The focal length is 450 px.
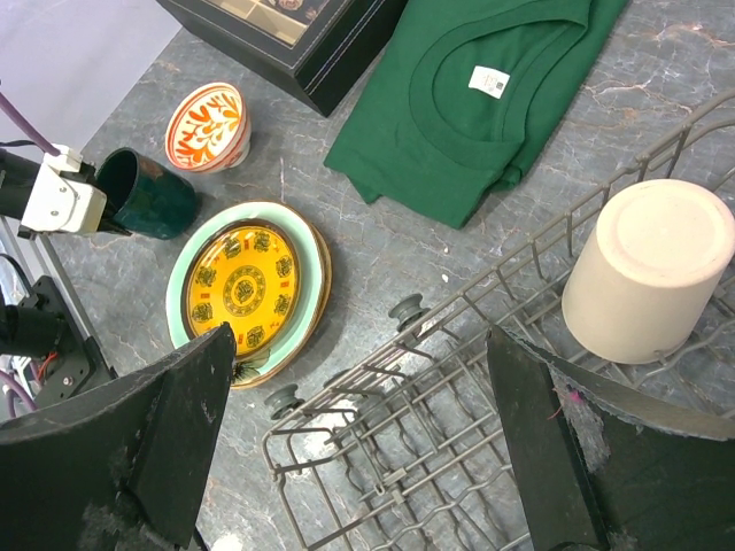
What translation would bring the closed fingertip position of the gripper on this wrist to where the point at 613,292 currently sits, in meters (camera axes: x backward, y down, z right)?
(-0.096, -0.012, 0.138)

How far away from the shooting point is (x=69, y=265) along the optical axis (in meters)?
0.646

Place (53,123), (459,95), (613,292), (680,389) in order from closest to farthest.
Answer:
(613,292)
(680,389)
(459,95)
(53,123)

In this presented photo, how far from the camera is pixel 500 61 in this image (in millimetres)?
431

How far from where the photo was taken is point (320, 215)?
1.607 ft

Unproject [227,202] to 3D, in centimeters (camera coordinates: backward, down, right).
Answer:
(-55.1, -9.1, -16.9)

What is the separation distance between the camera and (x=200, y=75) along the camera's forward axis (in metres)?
0.645

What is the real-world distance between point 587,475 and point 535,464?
0.087 feet

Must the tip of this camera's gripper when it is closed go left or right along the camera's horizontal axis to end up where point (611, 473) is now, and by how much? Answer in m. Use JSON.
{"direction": "right", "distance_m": 0.044}

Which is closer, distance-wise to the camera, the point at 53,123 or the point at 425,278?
the point at 425,278

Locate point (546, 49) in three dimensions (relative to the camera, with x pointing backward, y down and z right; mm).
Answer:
(-420, -214, 170)

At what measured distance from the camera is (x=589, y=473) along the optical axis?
3.28 inches

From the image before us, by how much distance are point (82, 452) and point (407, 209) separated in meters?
0.401

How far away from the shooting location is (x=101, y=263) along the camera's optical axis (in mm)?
617

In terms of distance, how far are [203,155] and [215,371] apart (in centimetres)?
49.3

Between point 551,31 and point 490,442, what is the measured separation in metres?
0.379

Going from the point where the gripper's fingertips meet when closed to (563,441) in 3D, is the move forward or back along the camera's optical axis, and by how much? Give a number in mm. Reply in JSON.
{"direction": "back", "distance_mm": 56}

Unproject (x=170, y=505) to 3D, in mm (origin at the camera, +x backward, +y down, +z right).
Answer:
(-102, 52, -45)

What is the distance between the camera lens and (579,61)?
16.02 inches

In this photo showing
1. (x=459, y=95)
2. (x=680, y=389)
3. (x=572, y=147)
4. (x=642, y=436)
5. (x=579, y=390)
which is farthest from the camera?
(x=459, y=95)

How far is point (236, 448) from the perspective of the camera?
454 millimetres

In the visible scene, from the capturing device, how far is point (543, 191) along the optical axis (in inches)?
15.75

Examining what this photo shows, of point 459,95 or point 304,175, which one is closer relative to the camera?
point 459,95

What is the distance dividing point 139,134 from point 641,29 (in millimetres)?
643

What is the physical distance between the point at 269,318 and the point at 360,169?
17.9 centimetres

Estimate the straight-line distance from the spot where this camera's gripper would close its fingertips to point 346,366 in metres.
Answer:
0.289
